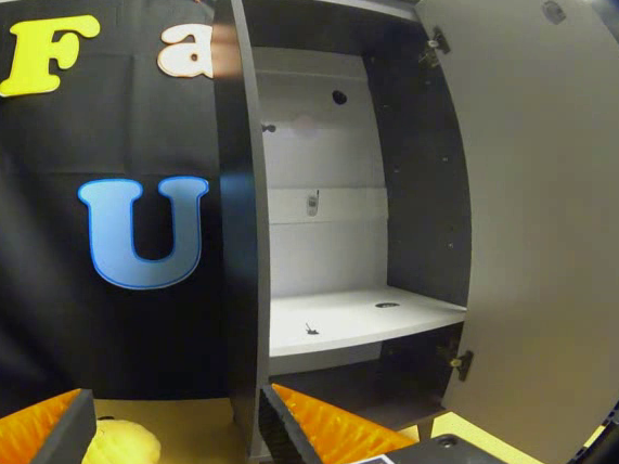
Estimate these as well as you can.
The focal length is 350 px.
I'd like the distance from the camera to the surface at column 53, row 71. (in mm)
633 mm

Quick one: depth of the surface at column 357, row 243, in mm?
789 mm

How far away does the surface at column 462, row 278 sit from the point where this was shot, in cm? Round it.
56 cm

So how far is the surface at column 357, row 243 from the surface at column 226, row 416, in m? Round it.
0.55 m

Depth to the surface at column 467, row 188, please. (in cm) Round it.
54 cm

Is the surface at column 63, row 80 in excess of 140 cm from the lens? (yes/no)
no

